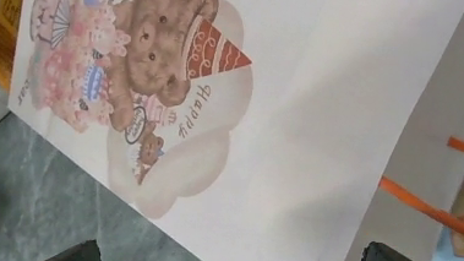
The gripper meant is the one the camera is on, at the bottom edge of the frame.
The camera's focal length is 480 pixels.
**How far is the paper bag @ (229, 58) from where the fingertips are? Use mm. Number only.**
92

